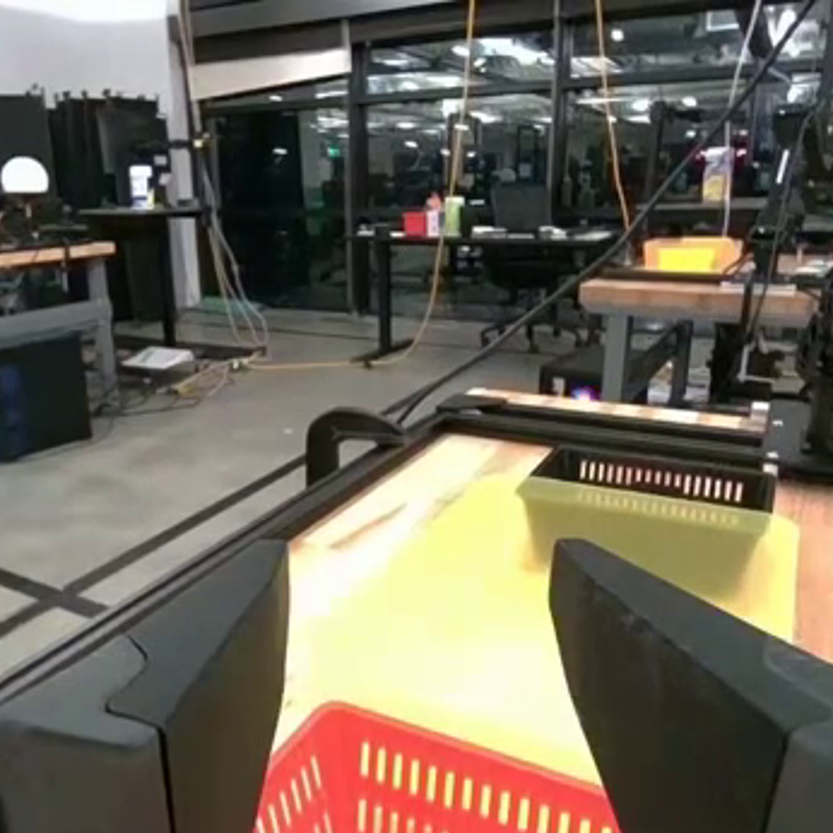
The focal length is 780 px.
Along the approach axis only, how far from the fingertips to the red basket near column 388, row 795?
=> Approximately 12.9cm.
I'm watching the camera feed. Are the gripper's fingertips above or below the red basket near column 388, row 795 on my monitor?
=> Above.
